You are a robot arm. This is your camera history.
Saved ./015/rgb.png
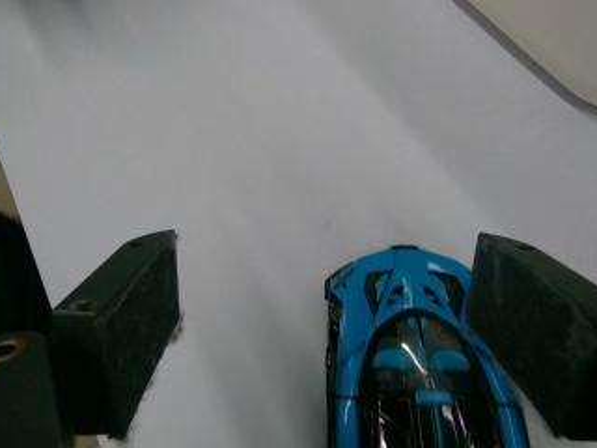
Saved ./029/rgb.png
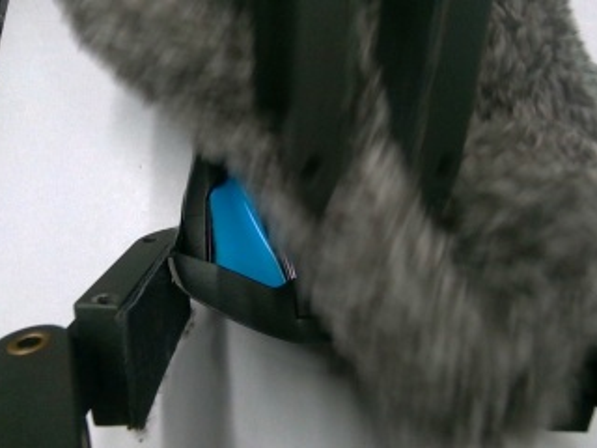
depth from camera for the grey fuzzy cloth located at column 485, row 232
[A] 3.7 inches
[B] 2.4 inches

B

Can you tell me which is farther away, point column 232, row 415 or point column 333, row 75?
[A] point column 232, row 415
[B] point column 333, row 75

A

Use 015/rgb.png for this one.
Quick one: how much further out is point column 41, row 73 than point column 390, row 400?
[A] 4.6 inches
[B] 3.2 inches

A

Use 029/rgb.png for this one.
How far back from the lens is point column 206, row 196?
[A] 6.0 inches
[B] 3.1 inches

B

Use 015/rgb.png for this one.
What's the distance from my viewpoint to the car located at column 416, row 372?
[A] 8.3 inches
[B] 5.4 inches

B

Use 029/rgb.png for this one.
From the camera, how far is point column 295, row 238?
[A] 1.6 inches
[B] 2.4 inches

B

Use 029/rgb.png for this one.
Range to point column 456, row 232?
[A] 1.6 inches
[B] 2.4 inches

B

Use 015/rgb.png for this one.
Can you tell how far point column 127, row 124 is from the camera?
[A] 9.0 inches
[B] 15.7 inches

A

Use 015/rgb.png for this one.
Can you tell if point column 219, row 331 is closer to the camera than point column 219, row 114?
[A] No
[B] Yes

B

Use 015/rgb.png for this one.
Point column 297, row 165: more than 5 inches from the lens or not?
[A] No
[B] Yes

B

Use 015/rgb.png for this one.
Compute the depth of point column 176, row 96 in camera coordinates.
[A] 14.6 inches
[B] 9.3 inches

B

